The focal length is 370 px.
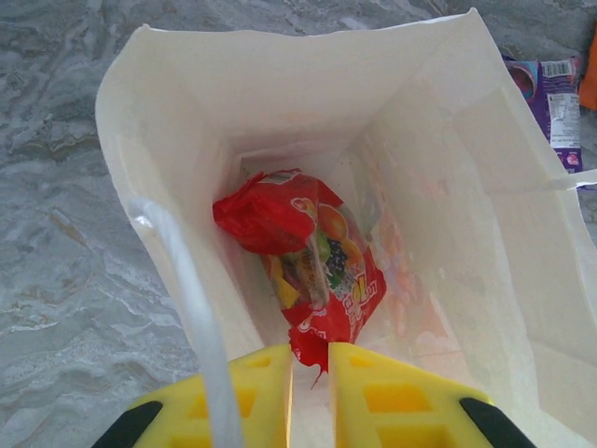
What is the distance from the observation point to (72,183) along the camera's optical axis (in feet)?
1.17

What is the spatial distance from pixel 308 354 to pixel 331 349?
7.91 inches

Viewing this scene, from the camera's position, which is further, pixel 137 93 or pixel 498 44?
pixel 498 44

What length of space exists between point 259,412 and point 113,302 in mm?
346

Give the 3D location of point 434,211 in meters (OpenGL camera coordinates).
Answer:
(0.088, 0.009, -0.246)

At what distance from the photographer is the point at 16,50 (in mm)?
358

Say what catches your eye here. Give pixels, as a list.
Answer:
- white cord handle (191, 299)

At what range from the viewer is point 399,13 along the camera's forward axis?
415mm

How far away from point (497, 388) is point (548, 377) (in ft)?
0.14

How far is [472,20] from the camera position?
0.14 metres

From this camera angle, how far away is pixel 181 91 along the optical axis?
0.16 m

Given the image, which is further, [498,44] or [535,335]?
[498,44]

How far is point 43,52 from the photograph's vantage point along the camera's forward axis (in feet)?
1.19

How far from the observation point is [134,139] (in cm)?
13.5

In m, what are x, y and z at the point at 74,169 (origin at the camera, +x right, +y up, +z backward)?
(-0.226, 0.054, -0.358)

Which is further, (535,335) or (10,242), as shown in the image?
(10,242)

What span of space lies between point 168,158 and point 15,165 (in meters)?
0.28

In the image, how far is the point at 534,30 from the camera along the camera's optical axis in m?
0.44
